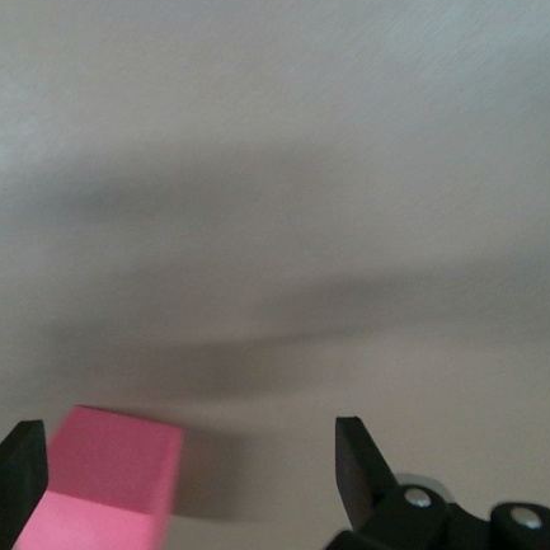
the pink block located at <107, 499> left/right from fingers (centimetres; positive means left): 4
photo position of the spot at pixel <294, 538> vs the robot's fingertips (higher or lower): lower
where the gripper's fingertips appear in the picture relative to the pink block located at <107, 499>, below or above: above
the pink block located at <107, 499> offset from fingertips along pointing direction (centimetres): 4
